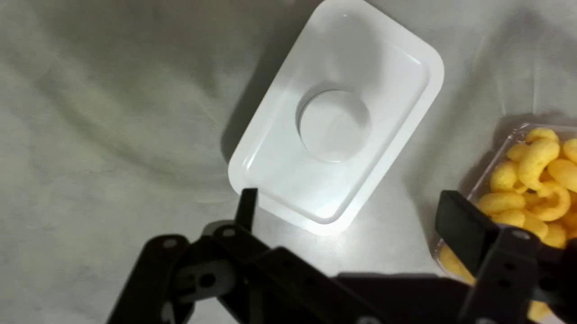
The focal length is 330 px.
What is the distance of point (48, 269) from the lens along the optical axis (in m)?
0.29

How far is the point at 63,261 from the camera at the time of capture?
29.3 cm

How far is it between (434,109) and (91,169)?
289mm

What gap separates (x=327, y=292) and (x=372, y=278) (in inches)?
0.93

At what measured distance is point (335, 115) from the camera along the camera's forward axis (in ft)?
0.90

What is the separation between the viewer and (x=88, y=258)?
0.29 m

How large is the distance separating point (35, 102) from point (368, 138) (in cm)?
26.7

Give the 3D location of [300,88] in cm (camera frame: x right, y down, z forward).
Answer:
(0.9, -6.1, 26.7)

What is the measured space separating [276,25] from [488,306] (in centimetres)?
23.3

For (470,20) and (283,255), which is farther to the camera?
(470,20)

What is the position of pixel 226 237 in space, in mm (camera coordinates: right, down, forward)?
(-21, 25, 112)

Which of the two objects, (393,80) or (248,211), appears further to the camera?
(393,80)

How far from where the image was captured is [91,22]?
246mm

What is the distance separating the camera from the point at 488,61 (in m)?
0.27

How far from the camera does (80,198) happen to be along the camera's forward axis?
0.28 m

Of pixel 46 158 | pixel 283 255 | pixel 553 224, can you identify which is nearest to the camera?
pixel 283 255

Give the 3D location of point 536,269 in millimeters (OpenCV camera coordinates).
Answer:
(67, 29, 90)

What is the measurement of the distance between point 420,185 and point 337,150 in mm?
82

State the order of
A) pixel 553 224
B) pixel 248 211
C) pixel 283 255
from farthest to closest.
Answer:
pixel 553 224 → pixel 248 211 → pixel 283 255

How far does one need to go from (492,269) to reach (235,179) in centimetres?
21.9

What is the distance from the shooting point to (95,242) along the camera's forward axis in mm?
290

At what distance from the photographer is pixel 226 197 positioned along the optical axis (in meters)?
0.29

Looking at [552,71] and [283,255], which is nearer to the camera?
[283,255]
